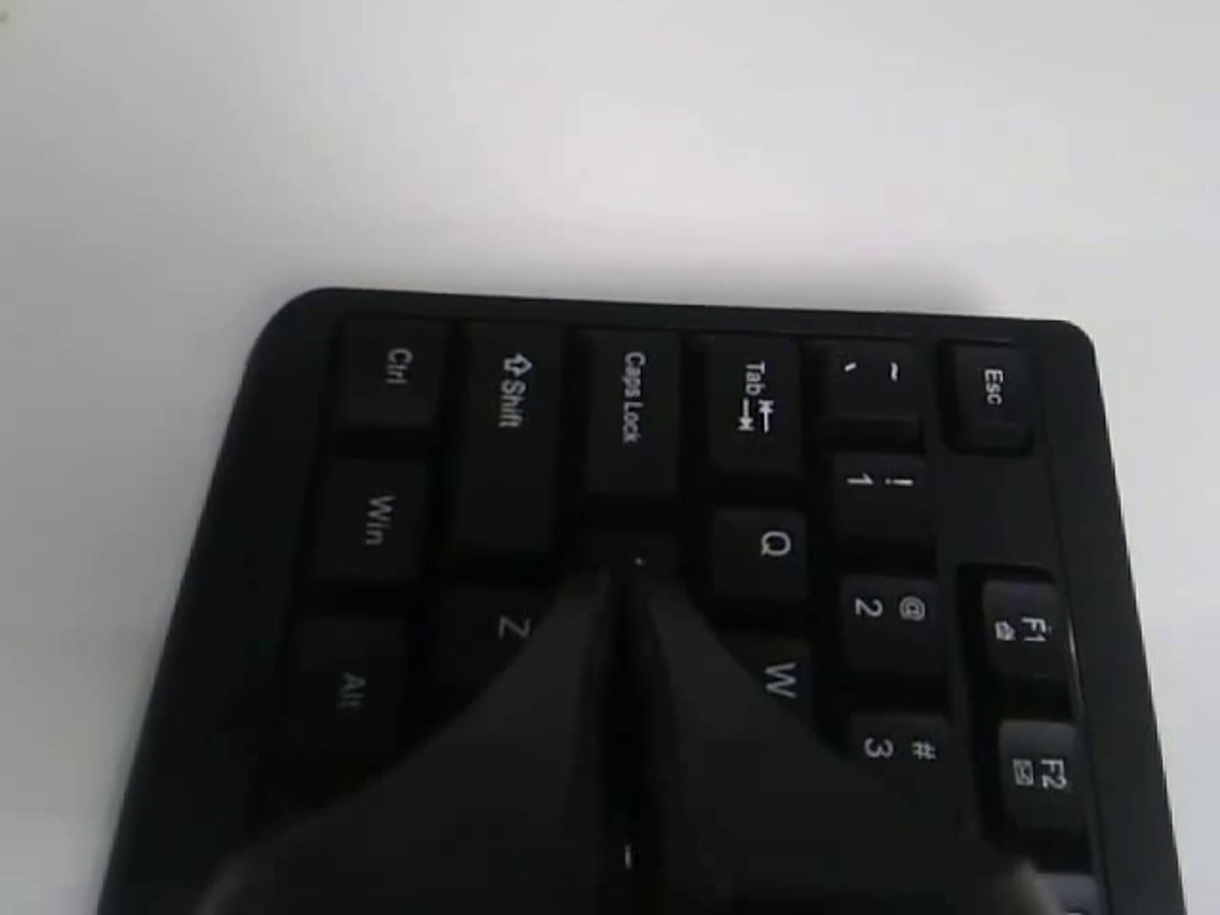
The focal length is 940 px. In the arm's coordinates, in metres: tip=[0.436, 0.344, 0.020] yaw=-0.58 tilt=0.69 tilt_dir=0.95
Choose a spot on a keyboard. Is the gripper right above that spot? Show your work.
Keyboard: pixel (517, 382)
Where the gripper would land: (605, 694)
Gap right in the picture ≈ -0.015 m
Gap up in the picture ≈ 0.046 m
Picture right, in the arm's axes = (cos(yaw), sin(yaw)) = (cos(-0.58), sin(-0.58)) = (0.836, -0.548)
Picture up, in the arm's axes = (-sin(yaw), cos(yaw)) = (0.548, 0.836)
Move = gap right × picture right + gap up × picture up = -0.015 × (0.836, -0.548) + 0.046 × (0.548, 0.836) = (0.013, 0.047) m
Target = tip + move = (0.436, 0.344) + (0.013, 0.047) = (0.449, 0.391) m
Distance to move = √(0.013² + 0.047²) = 0.049 m
Lined up (within 0.02 m)? 0.049 ≥ 0.02, so no
